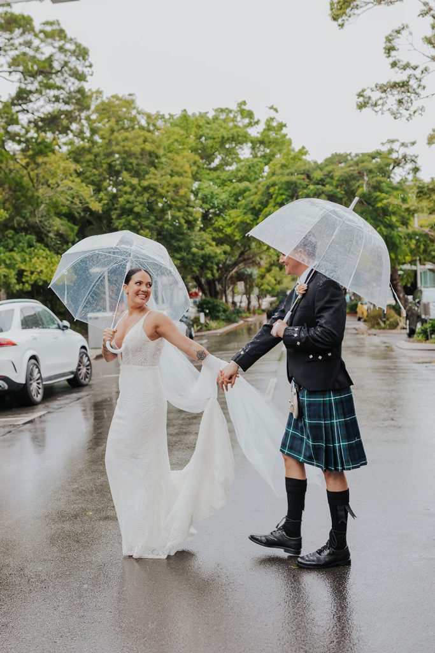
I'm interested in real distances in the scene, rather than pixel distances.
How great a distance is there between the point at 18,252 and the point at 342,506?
24.4 meters

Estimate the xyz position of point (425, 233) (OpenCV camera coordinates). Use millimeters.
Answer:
(8274, -3693, 27953)

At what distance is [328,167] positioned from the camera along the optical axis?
29391 mm

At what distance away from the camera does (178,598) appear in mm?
3920

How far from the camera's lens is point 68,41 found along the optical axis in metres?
27.2

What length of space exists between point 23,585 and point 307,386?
6.95 ft

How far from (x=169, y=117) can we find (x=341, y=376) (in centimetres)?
4469

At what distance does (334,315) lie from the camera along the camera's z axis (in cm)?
427

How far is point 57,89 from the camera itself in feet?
80.4

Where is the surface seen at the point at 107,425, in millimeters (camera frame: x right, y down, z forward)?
(-1547, 1382, 9852)

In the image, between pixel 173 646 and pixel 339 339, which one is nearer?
pixel 173 646

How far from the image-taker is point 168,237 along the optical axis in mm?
34781

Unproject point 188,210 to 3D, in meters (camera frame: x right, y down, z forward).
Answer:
(-1.43, -5.76, 34.94)

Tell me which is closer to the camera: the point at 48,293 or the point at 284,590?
the point at 284,590

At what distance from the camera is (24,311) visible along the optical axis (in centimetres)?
1266

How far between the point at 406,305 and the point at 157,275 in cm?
2363

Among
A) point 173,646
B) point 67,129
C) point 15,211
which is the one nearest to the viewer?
point 173,646

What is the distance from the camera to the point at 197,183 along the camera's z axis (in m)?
43.7

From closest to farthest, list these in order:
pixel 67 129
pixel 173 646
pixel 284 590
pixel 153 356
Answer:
pixel 173 646
pixel 284 590
pixel 153 356
pixel 67 129

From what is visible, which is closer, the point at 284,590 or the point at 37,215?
the point at 284,590

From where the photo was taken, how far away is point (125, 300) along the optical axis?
5.80m

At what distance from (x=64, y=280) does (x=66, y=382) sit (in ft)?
32.9

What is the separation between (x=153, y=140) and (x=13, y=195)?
1036cm
